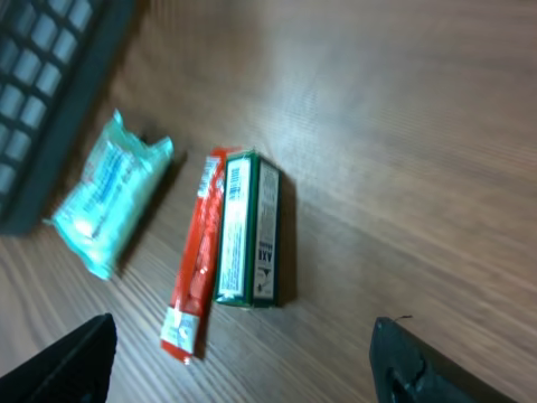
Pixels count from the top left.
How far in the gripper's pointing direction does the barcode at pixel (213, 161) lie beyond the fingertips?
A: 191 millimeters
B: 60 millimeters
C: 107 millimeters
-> A: 191 millimeters
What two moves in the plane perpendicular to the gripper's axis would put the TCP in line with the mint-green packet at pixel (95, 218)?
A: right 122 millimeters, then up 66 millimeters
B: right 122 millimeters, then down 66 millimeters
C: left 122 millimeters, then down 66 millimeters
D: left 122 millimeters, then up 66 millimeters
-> C: left 122 millimeters, then down 66 millimeters
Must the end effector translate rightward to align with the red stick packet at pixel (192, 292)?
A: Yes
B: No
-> B: No
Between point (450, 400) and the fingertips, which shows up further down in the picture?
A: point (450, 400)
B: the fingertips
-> A: point (450, 400)
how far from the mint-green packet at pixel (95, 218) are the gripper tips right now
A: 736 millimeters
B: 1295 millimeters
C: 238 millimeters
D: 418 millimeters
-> C: 238 millimeters
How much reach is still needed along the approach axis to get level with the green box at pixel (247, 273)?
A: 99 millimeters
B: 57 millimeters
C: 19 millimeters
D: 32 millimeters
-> A: 99 millimeters
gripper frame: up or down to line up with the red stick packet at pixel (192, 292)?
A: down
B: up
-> A: down
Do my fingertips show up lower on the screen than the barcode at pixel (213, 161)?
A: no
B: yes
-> B: yes
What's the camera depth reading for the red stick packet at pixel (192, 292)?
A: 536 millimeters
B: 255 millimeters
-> B: 255 millimeters
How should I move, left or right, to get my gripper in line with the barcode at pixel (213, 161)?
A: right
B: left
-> B: left
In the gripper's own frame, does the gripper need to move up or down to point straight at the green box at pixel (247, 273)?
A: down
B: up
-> A: down
